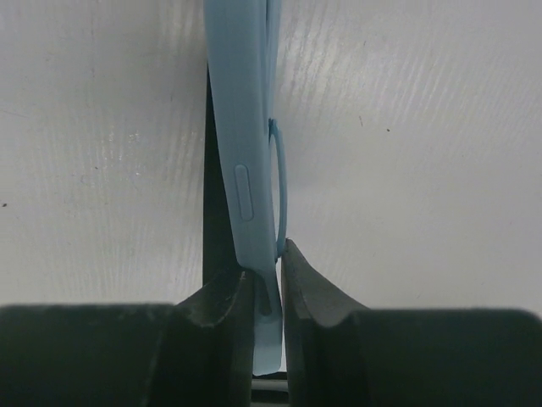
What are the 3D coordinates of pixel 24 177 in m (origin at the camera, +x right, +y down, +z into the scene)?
(-0.119, -0.015, 0.157)

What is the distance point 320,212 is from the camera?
186 mm

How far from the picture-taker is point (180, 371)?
0.125ft

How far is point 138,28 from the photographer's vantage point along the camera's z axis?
0.13m

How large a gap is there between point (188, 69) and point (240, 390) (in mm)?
125

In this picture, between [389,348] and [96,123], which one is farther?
[96,123]

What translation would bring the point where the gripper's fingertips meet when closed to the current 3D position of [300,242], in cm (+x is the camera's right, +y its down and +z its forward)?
(1.8, 0.2, 4.5)

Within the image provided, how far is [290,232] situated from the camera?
19.0 centimetres

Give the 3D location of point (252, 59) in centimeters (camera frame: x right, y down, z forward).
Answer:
(-0.5, -3.5, 7.9)

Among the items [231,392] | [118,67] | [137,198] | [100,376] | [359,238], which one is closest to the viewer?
[100,376]

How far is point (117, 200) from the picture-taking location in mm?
168

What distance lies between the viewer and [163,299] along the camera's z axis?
0.20 metres

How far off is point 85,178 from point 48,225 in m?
0.04

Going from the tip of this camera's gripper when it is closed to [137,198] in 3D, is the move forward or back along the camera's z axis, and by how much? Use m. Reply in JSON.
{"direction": "forward", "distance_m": 0.020}

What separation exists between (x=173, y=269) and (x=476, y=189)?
182mm

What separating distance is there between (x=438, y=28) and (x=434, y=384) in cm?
16.0

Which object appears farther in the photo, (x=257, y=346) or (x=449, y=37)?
(x=449, y=37)

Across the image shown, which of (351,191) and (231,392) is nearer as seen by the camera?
(231,392)

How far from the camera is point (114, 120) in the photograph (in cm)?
14.9

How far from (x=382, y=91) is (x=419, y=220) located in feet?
0.27

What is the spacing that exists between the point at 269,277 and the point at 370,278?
0.422ft

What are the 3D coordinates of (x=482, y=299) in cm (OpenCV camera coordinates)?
(15.4, 6.7, 23.9)

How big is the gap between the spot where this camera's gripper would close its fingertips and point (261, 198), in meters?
0.06

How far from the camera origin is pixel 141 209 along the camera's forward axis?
0.17 m

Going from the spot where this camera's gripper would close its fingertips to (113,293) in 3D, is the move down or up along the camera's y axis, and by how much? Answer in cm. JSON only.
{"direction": "down", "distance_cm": 3.4}

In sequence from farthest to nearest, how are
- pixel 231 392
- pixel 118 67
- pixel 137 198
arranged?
pixel 137 198 → pixel 118 67 → pixel 231 392

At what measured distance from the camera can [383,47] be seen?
0.478ft
